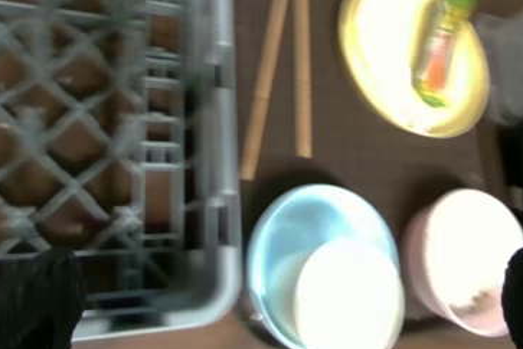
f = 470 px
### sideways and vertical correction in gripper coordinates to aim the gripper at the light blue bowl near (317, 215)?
right 2.4 centimetres / down 17.1 centimetres

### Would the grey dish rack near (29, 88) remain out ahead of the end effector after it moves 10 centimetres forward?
yes

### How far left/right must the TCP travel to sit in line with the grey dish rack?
left 18.1 centimetres

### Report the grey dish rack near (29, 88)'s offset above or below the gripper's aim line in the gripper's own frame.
down 5.9 centimetres

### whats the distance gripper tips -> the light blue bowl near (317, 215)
28.8 centimetres

